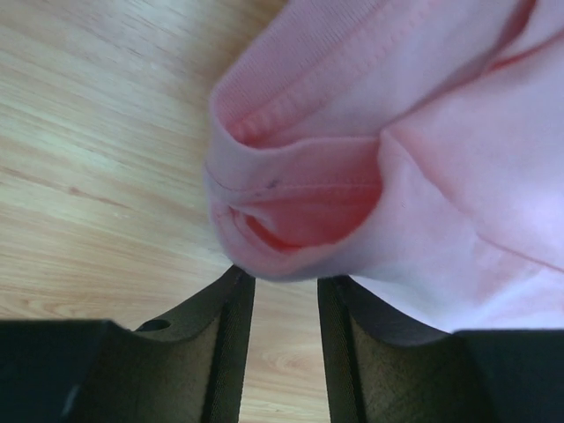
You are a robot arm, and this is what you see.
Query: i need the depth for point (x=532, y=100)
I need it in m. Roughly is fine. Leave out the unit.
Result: 0.10
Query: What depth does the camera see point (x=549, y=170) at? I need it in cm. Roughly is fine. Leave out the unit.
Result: 11
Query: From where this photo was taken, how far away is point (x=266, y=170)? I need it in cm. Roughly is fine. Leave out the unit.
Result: 11
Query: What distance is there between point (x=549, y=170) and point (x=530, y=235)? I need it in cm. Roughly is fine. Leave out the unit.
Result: 3
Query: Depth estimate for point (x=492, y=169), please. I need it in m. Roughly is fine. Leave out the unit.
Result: 0.11
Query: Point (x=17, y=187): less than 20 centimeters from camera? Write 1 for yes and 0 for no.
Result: 1
